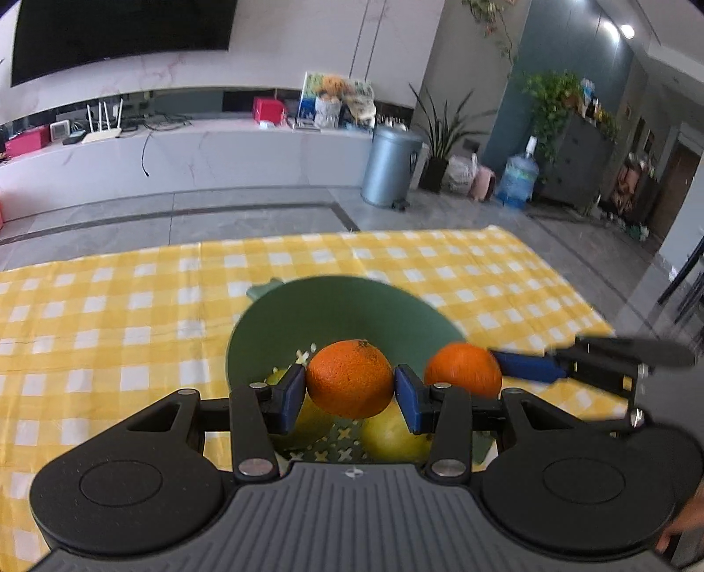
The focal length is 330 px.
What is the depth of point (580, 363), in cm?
15.0
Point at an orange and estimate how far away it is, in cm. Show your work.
Position in the image: (348, 376)
Edges: (346, 340), (353, 418)
Size in the image = sqrt((353 - 346)**2 + (418 - 340)**2) = 78 px
Actual size ~ 3.6 cm
Depth = focal length * actual size / size in the image = 330 * 3.6 / 78 = 15.2 cm
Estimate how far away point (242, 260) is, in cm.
41.9
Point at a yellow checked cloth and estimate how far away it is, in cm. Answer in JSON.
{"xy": [99, 336], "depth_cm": 27.0}
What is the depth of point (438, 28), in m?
1.492
